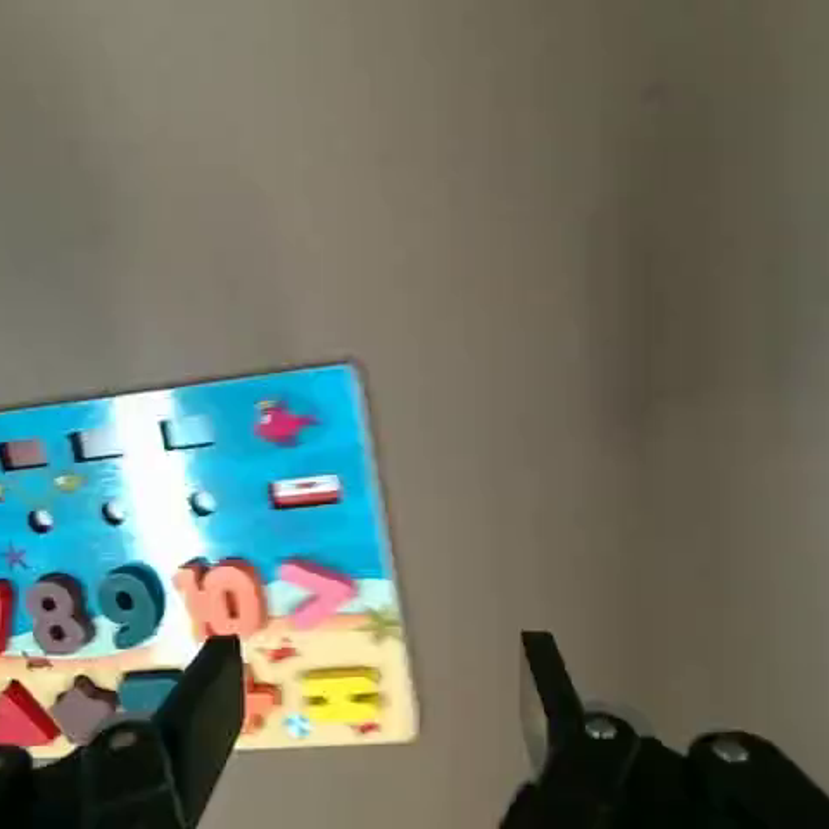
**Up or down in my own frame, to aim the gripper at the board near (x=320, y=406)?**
It's up in the gripper's frame.

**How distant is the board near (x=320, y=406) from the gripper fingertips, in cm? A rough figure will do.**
15 centimeters in a straight line.

